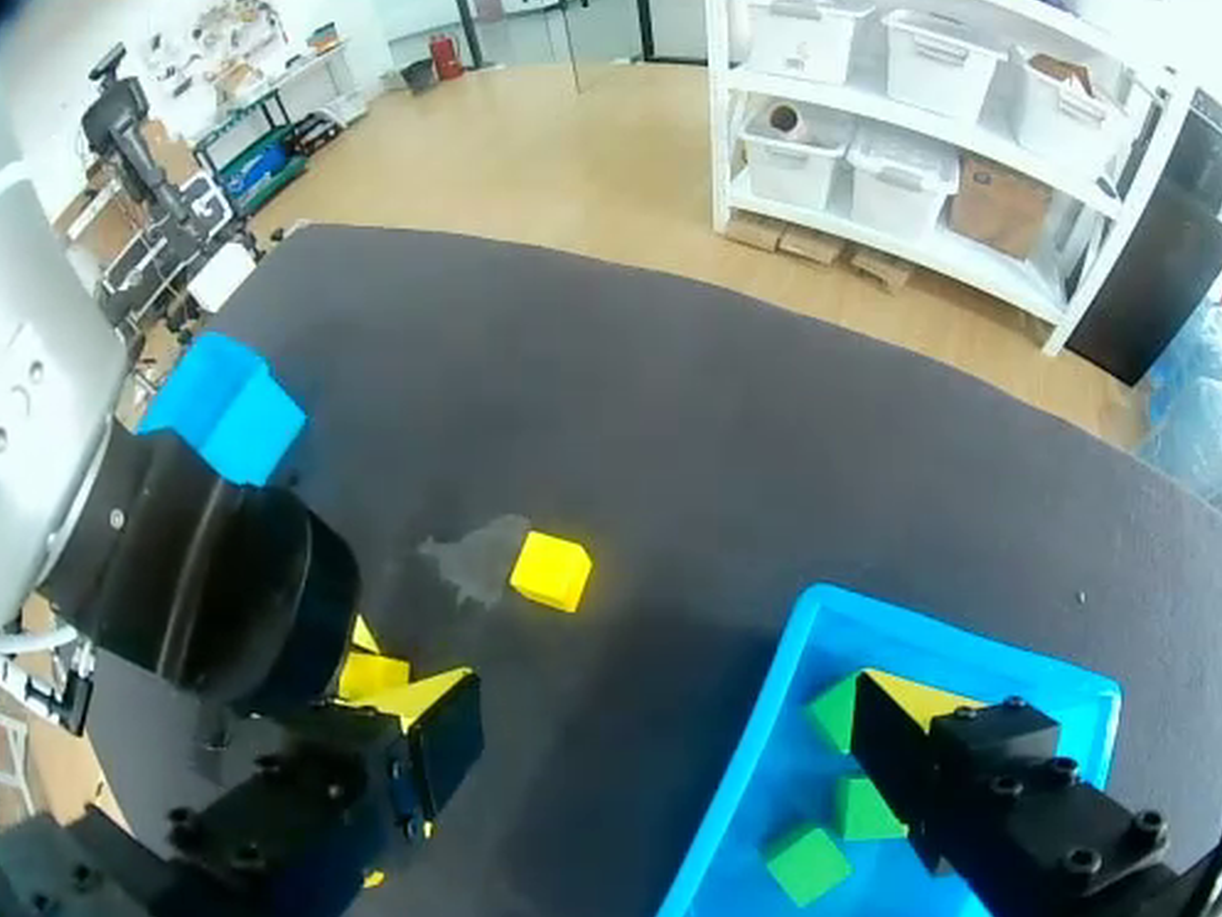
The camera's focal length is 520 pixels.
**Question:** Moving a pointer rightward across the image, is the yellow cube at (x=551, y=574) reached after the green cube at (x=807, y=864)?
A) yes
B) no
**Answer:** B

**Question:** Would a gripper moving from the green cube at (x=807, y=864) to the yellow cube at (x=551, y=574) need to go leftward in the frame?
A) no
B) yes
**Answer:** B

